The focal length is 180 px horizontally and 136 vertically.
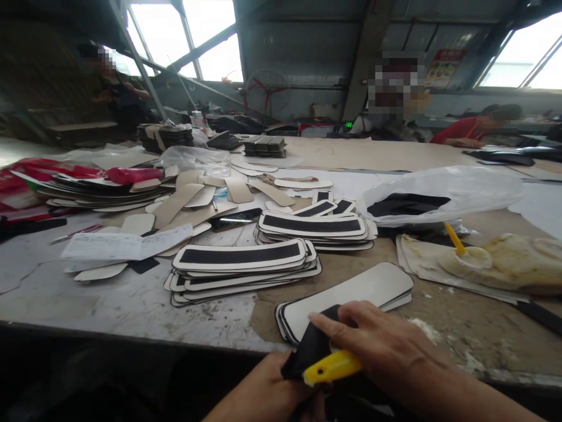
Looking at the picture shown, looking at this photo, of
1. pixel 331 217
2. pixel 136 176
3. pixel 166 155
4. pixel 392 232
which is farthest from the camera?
pixel 166 155

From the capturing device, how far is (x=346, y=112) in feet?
11.351

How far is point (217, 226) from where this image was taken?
21.23 inches

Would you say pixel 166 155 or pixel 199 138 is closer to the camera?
pixel 166 155

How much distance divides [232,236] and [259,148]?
2.755 feet

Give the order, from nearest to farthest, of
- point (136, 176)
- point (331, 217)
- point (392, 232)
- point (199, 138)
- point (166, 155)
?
1. point (331, 217)
2. point (392, 232)
3. point (136, 176)
4. point (166, 155)
5. point (199, 138)

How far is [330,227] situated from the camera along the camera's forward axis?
425mm

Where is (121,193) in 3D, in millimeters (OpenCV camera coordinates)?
(-517, -76, 636)

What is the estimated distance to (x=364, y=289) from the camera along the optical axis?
1.076 ft

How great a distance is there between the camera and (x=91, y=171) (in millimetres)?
746

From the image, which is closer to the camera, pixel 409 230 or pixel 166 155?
pixel 409 230

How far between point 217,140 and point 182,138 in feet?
0.838

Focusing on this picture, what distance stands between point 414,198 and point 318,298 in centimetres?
51.3

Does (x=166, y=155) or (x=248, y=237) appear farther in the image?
(x=166, y=155)

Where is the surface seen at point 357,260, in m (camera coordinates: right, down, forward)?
(0.180, 0.156, 0.419)

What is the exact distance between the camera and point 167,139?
1.116 meters

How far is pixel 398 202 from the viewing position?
57.6 centimetres

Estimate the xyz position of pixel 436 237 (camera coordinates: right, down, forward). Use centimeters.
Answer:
(42.6, 9.5, 47.6)

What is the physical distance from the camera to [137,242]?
471 millimetres

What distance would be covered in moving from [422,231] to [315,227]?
31.1 centimetres

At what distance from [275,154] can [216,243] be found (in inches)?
34.06

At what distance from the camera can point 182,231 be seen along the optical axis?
1.635 ft

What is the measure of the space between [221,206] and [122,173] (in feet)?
1.172
